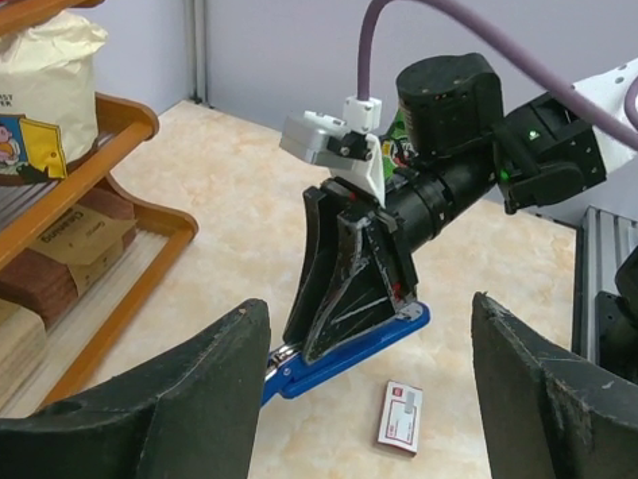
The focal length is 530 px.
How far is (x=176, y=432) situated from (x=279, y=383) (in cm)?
31.6

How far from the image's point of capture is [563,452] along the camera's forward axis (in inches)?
2.85

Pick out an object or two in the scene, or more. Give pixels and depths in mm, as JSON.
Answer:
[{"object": "blue stapler", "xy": [347, 356], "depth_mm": 412}]

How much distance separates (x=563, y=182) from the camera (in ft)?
1.23

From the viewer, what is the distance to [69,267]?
0.54 m

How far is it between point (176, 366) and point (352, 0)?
2.673 ft

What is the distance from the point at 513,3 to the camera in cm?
71.6

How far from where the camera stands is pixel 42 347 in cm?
51.3

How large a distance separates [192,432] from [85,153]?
0.48 metres

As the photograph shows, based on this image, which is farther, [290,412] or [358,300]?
[290,412]

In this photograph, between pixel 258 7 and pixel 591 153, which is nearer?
pixel 591 153

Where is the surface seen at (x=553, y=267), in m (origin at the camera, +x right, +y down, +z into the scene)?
(0.334, 0.040, 0.723)

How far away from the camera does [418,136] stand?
37.7 cm

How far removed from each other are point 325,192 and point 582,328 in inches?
17.40

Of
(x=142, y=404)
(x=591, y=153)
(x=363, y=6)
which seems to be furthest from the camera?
(x=363, y=6)

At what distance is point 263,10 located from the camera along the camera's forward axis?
87.7cm

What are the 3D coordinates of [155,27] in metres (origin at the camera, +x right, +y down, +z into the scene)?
(-0.256, -0.335, 0.854)

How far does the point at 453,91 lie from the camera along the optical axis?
346 mm
